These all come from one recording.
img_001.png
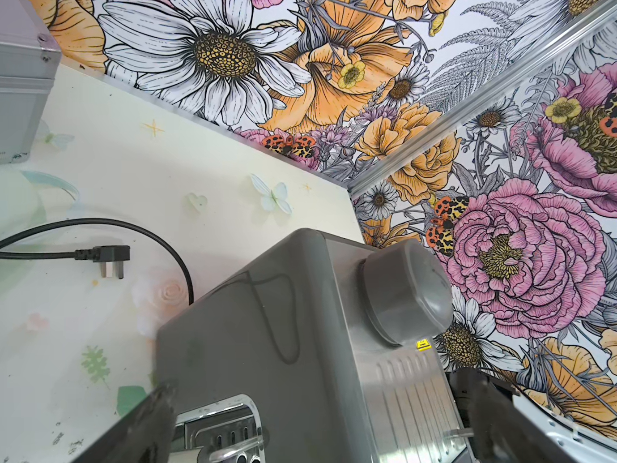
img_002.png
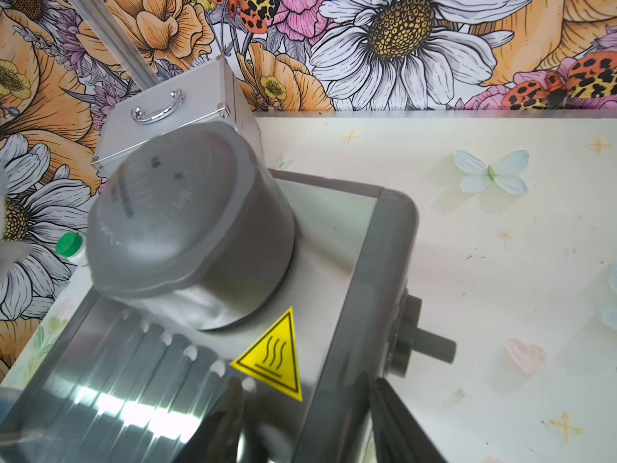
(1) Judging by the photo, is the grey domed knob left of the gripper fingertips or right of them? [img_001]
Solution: right
